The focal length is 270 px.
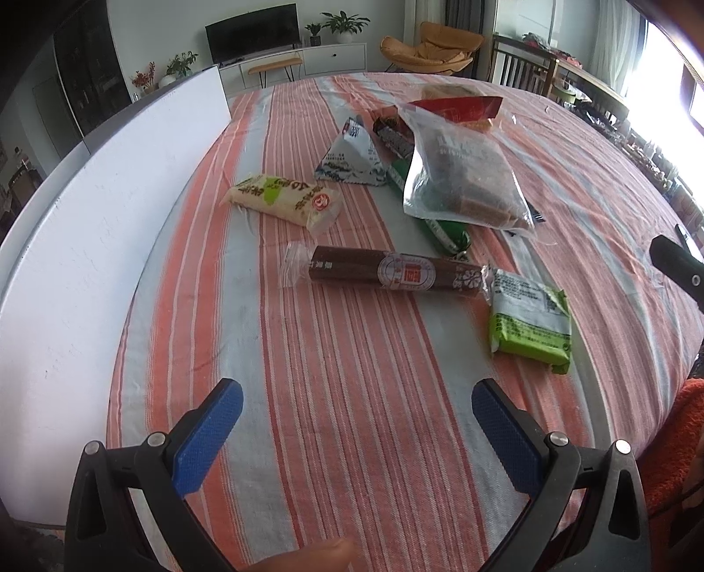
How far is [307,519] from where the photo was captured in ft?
0.30

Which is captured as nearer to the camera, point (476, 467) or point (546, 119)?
point (476, 467)

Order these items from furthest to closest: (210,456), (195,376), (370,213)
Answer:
(370,213) → (195,376) → (210,456)

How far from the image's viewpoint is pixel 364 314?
14.4cm

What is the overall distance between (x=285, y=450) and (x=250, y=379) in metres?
0.04

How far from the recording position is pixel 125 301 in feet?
0.47

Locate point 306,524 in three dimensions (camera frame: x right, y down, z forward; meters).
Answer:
(-0.023, 0.101, 0.090)

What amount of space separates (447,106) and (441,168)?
0.12 metres

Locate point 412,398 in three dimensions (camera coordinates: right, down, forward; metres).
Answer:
(0.026, 0.046, 0.120)

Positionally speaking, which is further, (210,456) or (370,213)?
(370,213)

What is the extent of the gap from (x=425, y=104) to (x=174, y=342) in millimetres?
289

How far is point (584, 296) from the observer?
14.5 centimetres

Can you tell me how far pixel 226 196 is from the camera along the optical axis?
189mm

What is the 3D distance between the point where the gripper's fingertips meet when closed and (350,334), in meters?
0.02

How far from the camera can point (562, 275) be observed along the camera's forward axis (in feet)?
0.51

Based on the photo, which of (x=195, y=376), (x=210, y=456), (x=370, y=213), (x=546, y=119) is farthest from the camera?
(x=546, y=119)

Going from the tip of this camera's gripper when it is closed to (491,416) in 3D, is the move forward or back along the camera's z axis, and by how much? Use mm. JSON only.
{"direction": "back", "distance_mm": 43}

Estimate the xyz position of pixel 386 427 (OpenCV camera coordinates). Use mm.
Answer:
(14, 58, 114)

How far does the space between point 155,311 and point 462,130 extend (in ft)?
0.90

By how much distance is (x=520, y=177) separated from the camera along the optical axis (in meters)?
0.21

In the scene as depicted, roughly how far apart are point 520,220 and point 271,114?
1.161 feet

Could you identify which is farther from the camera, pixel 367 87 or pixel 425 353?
pixel 367 87

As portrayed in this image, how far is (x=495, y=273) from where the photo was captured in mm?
144

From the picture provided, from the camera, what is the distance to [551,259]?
162mm

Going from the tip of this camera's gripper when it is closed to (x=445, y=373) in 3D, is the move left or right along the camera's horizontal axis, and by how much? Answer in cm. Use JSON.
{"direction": "right", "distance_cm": 4.5}

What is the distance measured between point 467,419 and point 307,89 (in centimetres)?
52.7

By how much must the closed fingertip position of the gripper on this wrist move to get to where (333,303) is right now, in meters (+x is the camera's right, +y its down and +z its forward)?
(-0.012, -0.034, 0.017)
